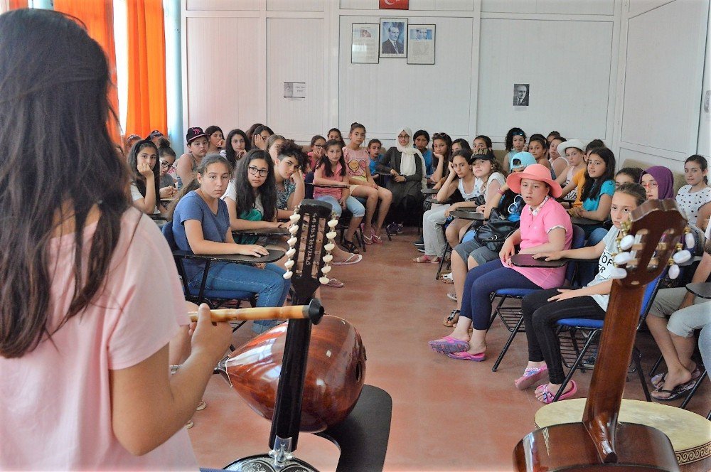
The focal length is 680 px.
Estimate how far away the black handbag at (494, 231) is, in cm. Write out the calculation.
Endpoints: (518, 215), (490, 250)
Physical size ≈ 27.6 cm
Size in pixels = √((518 - 490)² + (250 - 215)²) = 45 px
Distance = focal length × physical size / size in pixels = 680 × 27.6 / 45 = 417.1 cm
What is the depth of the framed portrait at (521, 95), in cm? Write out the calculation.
Endpoints: (521, 83), (521, 106)
Physical size ≈ 31.9 cm
Size in pixels = 106 - 83 = 23 px
Distance = focal length × physical size / size in pixels = 680 × 31.9 / 23 = 943.1 cm
